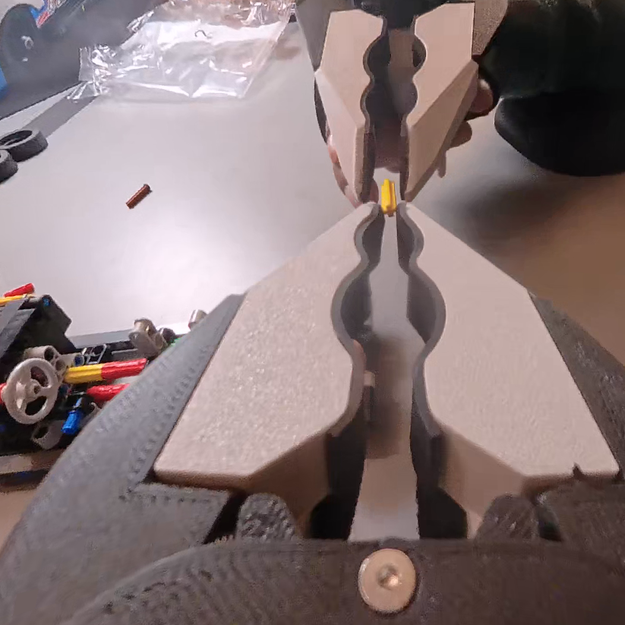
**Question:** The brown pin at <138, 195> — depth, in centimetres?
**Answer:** The camera is 38.2 centimetres from the brown pin at <138, 195>.

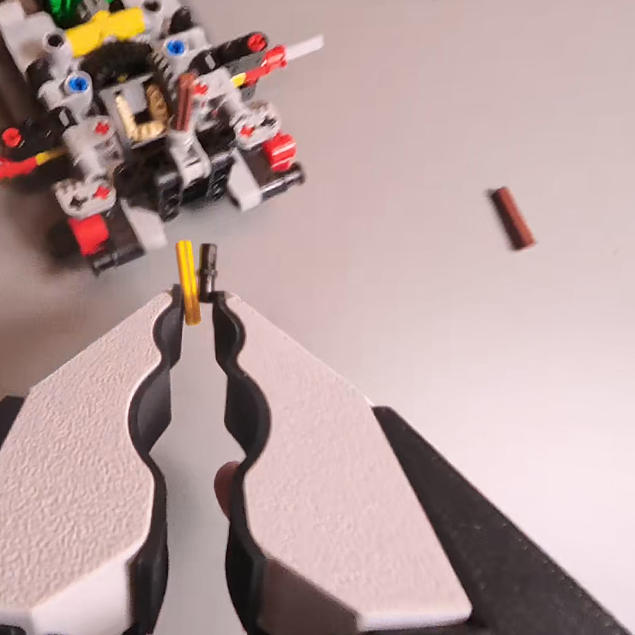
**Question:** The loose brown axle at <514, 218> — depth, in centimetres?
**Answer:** The camera is 21.6 centimetres from the loose brown axle at <514, 218>.

